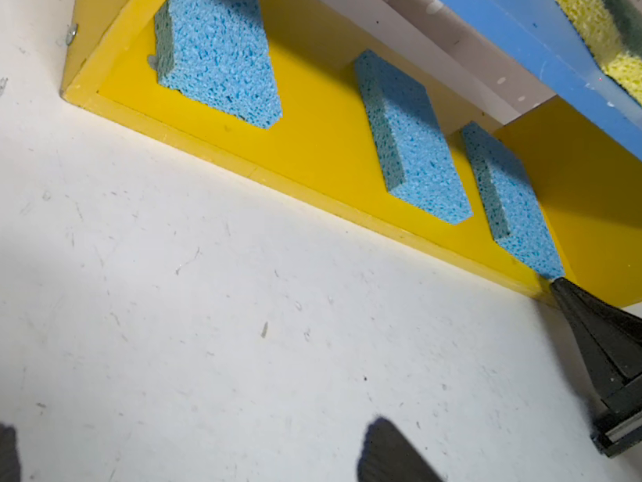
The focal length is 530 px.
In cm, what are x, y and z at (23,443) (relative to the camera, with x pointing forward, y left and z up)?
(16.1, 9.4, -6.0)

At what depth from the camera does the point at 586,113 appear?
0.959 ft

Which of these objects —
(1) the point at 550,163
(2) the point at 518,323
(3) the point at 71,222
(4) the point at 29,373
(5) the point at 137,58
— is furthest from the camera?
(1) the point at 550,163

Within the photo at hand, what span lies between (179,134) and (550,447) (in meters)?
0.316

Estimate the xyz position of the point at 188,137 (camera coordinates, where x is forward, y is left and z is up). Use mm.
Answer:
(256, 67, 48)

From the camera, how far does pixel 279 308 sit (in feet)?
0.900

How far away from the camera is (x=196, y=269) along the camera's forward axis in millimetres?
242

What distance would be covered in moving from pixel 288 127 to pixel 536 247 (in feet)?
0.843

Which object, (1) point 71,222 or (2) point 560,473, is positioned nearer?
(1) point 71,222

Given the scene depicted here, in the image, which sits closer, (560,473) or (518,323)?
(560,473)

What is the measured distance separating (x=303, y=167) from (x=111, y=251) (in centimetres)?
14.0

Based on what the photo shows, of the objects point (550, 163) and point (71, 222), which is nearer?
point (71, 222)

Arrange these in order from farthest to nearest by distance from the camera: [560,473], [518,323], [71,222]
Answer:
[518,323] > [560,473] > [71,222]

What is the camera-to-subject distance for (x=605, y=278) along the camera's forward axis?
56.0cm

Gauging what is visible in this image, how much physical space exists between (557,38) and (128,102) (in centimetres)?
20.7

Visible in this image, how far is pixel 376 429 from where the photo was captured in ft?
0.332

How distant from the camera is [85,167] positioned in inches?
8.44

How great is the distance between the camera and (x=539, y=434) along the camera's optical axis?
41.6 centimetres

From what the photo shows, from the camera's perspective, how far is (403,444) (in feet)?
0.315

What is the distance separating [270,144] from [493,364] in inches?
8.42

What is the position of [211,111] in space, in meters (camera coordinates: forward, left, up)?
(0.275, 0.059, 0.065)

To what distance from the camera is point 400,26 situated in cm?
59.5

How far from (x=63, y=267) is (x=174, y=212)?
0.065 meters
